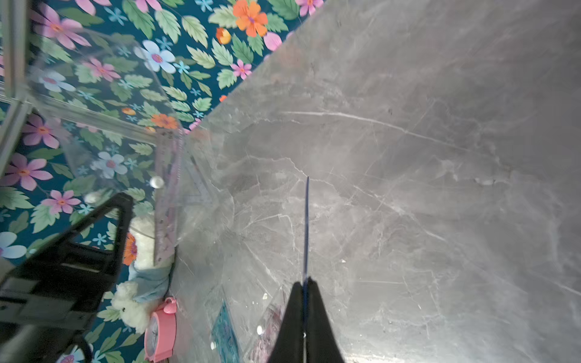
The difference in camera distance, the pink alarm clock near [162, 329] minus point [404, 334], is 11.9in.
Point [224, 74] is at a depth of 23.0in.
The estimated depth of point [259, 63] from the camera is 21.7in.
The distance from the pink alarm clock near [162, 329] to point [404, 334] is 23.8in.
The z-distance from the camera to point [519, 87] is 8.2in.
The distance from the camera to point [333, 328] is 11.2in.
